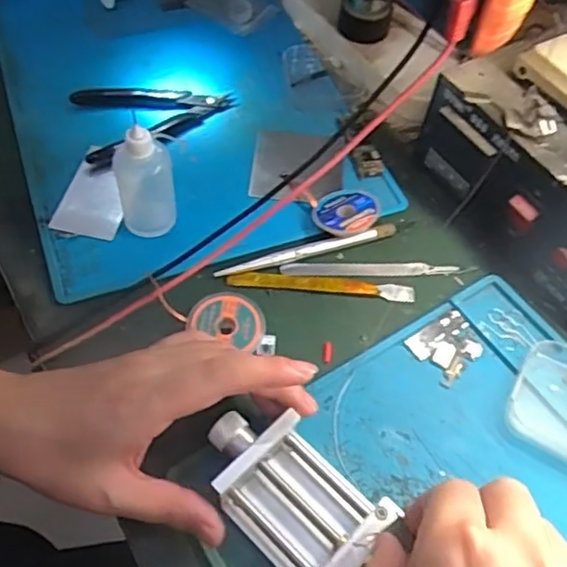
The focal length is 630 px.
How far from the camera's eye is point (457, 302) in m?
0.407

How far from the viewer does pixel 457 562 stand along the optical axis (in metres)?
0.213

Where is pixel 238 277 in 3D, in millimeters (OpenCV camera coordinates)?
(-30, -4, 409)

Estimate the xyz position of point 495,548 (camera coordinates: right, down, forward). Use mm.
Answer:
(72, 91, 218)

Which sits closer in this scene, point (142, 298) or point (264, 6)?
point (142, 298)

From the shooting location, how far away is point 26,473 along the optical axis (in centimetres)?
30.3

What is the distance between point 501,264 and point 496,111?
0.100m

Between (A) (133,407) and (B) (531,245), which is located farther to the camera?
(B) (531,245)

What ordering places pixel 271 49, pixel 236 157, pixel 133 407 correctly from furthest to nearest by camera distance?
pixel 271 49 → pixel 236 157 → pixel 133 407

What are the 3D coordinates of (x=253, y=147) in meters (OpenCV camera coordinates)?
(-0.022, -0.103, 0.471)

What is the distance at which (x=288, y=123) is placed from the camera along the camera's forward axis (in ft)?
1.621

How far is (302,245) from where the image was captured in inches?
16.70

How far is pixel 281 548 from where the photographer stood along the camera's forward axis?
0.311m

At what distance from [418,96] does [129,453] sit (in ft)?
1.144

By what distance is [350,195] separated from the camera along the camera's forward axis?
440mm

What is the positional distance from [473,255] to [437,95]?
0.110 m

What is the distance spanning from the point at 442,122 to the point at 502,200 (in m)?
0.068

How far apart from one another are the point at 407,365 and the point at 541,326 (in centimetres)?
9.5

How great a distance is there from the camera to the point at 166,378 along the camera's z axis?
0.298 meters

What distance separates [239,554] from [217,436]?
0.058 meters

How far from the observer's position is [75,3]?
55.0 cm

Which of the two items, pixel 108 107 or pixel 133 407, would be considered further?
pixel 108 107

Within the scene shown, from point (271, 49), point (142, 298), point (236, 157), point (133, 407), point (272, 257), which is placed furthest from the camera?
point (271, 49)
